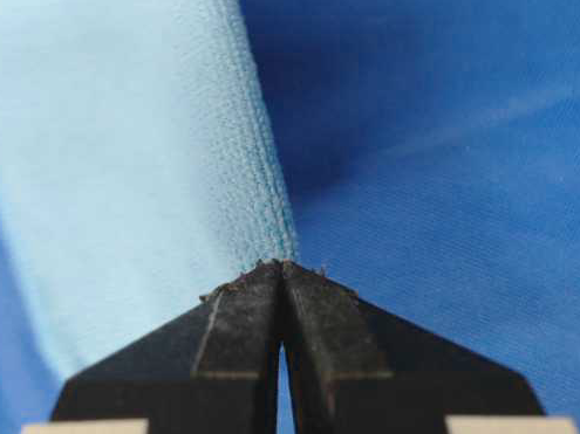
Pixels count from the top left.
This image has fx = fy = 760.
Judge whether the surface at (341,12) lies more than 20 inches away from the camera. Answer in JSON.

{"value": false}

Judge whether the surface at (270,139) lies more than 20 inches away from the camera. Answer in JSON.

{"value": false}

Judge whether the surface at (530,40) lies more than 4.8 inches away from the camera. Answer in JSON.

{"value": true}

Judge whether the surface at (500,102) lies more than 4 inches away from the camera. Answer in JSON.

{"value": true}

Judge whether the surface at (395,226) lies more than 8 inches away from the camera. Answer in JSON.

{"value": true}

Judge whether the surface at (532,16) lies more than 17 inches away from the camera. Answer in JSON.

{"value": false}

